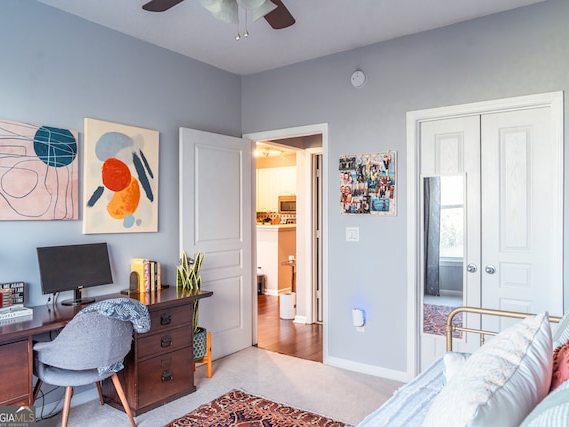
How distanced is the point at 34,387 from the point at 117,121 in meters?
1.95

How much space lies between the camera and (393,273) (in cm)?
348

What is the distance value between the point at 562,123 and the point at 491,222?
81 centimetres

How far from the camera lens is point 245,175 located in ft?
14.1

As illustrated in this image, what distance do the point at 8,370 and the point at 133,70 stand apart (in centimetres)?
234

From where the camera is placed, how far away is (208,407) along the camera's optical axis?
9.74 feet

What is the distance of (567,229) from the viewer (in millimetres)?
2775

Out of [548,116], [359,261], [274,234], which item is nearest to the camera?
[548,116]

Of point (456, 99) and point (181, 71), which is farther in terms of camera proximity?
point (181, 71)

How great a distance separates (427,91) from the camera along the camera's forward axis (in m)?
3.33

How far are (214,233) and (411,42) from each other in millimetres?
2371

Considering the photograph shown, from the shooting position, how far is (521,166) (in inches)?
118

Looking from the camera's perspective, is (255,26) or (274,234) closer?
(255,26)

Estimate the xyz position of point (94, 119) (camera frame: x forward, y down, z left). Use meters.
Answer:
(3.16, -0.70, 1.41)

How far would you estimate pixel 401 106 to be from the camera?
345cm

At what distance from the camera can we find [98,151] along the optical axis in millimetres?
3170

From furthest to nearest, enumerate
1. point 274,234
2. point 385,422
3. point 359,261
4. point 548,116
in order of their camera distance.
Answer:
point 274,234, point 359,261, point 548,116, point 385,422

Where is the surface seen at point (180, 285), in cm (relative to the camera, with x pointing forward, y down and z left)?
(354, 60, 86)

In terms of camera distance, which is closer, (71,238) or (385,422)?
(385,422)

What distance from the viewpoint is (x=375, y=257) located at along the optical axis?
3.58 metres

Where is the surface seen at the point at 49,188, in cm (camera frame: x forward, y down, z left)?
(289, -17, 159)

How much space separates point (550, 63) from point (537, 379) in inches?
101

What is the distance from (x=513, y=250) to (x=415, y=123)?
1211mm
